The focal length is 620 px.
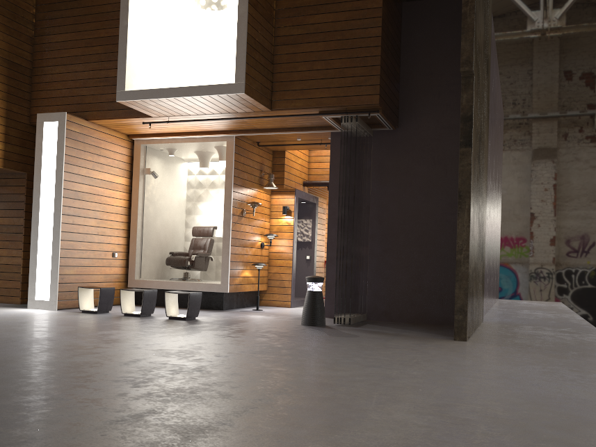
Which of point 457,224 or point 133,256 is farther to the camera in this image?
point 133,256

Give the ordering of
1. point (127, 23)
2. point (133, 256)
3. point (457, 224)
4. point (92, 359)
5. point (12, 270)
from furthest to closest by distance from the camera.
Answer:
1. point (133, 256)
2. point (12, 270)
3. point (127, 23)
4. point (457, 224)
5. point (92, 359)

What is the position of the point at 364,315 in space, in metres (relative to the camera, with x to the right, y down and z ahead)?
(1.01, 1.41, 9.35)

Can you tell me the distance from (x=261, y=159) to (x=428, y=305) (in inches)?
170

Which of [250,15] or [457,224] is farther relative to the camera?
[250,15]

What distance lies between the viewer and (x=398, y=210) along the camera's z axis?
9.69m

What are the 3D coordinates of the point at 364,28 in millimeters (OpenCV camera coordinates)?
(917, -2694, 8637)

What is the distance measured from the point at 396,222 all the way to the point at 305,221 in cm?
381

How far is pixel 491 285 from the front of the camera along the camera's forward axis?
14022 mm

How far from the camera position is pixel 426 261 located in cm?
948

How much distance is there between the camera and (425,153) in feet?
31.5

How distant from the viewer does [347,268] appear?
28.6ft

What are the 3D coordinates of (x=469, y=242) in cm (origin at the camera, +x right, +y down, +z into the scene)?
(205, 23, 735)

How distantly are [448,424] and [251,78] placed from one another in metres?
6.09

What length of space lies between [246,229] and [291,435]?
8234mm

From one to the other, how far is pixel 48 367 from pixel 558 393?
3.73 m

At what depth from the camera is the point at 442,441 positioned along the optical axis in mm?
2963

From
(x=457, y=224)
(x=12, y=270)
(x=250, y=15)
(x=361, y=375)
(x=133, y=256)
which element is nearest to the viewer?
(x=361, y=375)

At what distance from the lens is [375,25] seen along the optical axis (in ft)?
28.2

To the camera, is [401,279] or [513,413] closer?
[513,413]

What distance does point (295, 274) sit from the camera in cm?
1324

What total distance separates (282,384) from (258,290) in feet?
22.2

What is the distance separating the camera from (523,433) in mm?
3171
